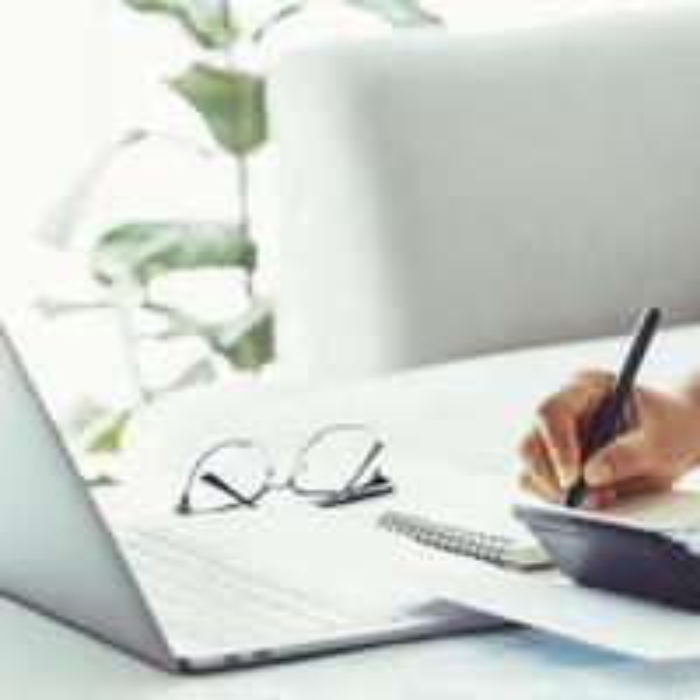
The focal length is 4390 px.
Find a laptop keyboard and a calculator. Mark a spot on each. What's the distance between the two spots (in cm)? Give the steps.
Laptop keyboard: pixel (229, 596), depth ≈ 193.3 cm
Calculator: pixel (663, 561), depth ≈ 183.8 cm
Difference in the image plane ≈ 19.1 cm
Depth difference = 193.3 - 183.8 = 9.5 cm
Distance = √(difference in the image plane² + depth difference²) = √(19.1² + 9.5²) = 21.3 cm
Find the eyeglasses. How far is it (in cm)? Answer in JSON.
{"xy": [306, 477], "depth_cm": 219.6}
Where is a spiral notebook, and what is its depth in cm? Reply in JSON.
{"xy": [523, 547], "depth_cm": 195.7}
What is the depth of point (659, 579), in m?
1.853
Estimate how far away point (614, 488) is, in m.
2.166
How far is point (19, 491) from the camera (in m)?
1.890
